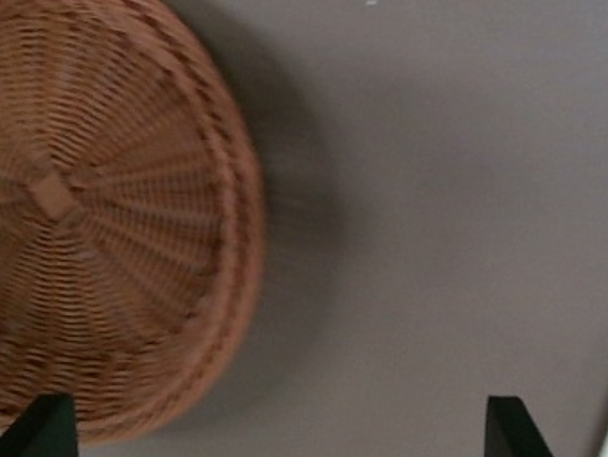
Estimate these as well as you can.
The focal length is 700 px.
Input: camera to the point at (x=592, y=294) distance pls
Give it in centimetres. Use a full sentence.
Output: The camera depth at the point at (x=592, y=294) is 37.7 cm.
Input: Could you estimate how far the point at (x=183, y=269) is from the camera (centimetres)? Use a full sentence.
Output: The camera depth at the point at (x=183, y=269) is 42.6 cm.
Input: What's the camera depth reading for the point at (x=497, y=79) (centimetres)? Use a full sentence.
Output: In camera coordinates, the point at (x=497, y=79) has a depth of 36.1 cm.
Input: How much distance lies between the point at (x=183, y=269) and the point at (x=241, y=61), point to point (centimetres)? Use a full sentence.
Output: The Euclidean distance from the point at (x=183, y=269) to the point at (x=241, y=61) measures 12.9 cm.
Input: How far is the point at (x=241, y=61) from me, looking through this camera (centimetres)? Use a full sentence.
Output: From the viewpoint of this photo, the point at (x=241, y=61) is 39.7 cm away.
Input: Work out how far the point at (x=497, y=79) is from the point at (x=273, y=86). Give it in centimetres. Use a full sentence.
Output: Measured point to point, the point at (x=497, y=79) and the point at (x=273, y=86) are 12.5 cm apart.
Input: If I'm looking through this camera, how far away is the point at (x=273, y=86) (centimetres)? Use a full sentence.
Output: From where the picture was taken, the point at (x=273, y=86) is about 39.6 cm away.
